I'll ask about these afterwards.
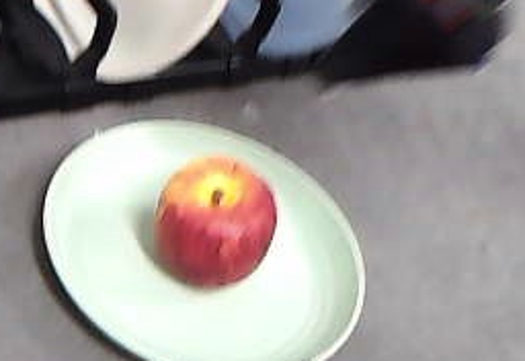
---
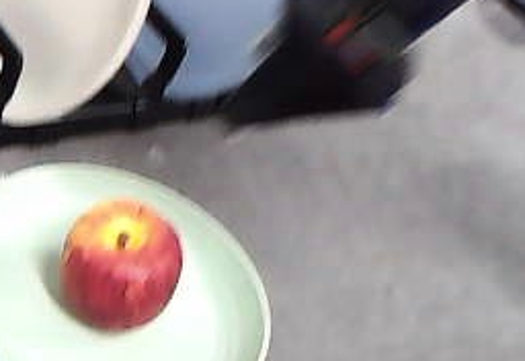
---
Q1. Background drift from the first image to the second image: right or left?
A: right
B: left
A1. B: left

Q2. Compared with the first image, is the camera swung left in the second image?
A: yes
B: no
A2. B: no

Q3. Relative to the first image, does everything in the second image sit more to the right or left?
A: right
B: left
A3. B: left

